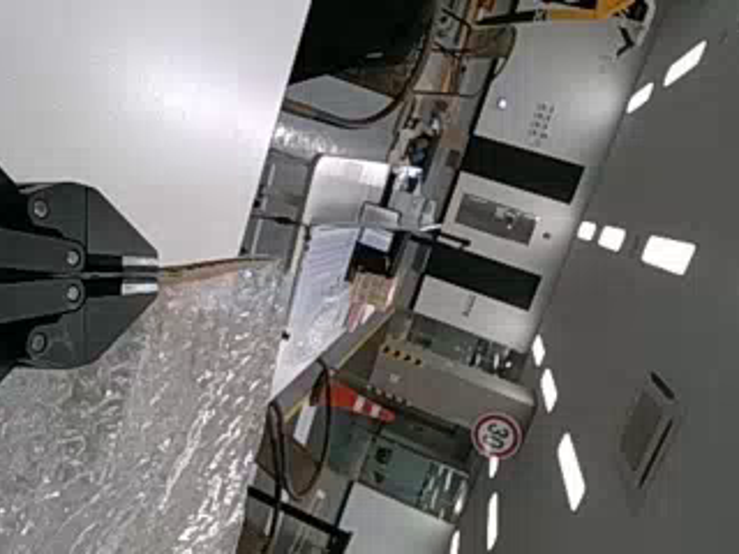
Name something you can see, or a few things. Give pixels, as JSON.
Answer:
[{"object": "bubble wrap", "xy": [146, 425]}]

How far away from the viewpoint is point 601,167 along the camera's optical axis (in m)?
9.193

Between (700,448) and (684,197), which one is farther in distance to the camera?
(684,197)

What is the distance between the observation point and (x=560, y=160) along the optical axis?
937.8 cm

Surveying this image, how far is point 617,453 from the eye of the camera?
4.225 meters

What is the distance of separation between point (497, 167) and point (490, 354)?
371.1 cm

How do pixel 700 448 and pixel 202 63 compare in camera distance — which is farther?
pixel 700 448

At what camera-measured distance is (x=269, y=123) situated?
51.0cm

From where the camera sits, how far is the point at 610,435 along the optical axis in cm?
452.1

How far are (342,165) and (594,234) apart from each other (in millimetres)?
8025

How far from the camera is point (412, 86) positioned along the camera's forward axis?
1.287 m

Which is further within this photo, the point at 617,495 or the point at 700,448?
the point at 617,495

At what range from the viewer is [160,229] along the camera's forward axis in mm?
405

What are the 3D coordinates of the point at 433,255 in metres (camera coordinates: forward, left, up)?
(10.236, -1.286, 0.451)

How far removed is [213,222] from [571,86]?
1003.9cm

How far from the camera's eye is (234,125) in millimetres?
454

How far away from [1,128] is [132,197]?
110 millimetres

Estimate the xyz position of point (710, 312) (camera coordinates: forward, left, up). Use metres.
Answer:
(3.606, -2.438, -0.256)
